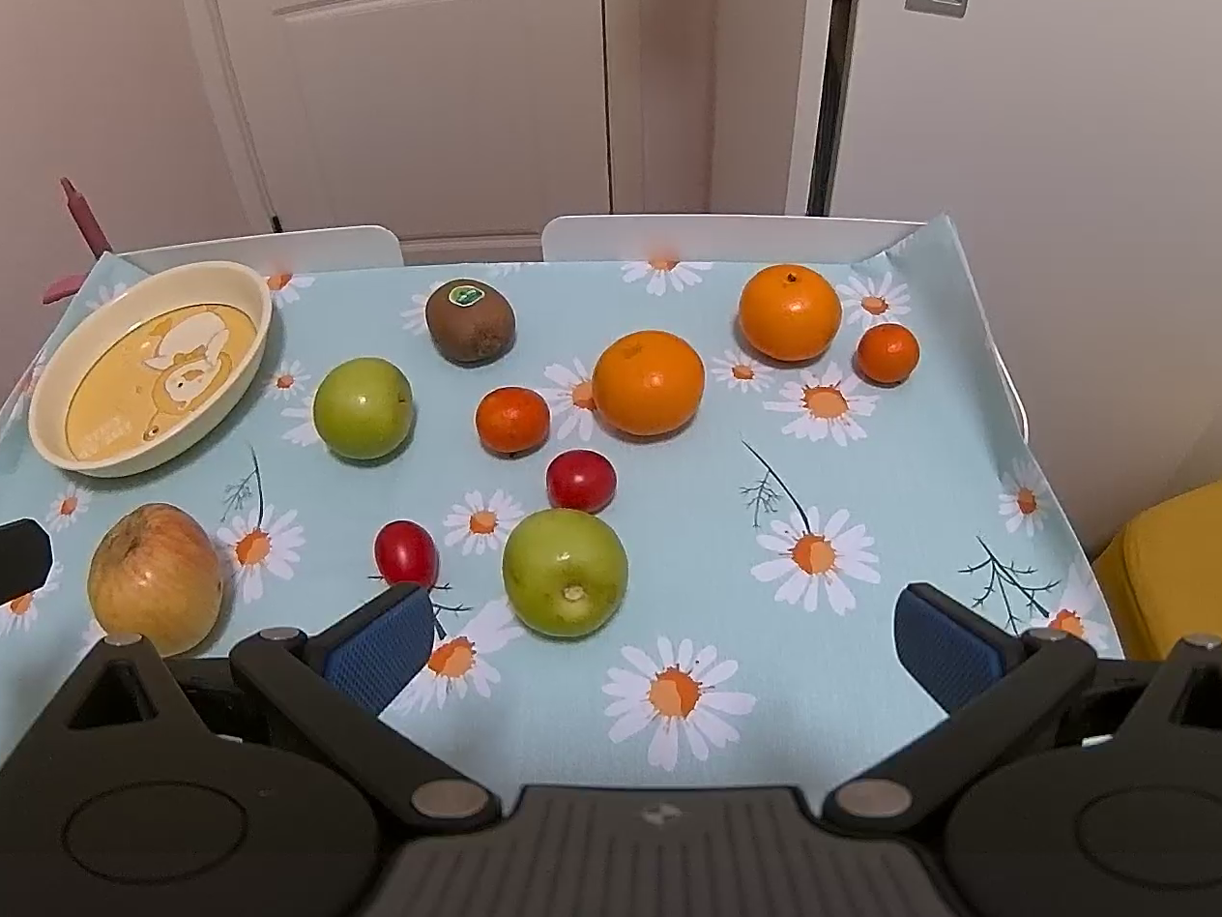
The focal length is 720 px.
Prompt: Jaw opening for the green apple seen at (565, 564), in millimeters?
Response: ~51 mm

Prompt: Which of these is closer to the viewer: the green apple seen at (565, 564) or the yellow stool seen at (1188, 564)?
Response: The green apple

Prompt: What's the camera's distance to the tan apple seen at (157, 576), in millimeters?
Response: ~257 mm

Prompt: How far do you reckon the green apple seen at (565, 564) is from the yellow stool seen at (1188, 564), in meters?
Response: ~0.788 m

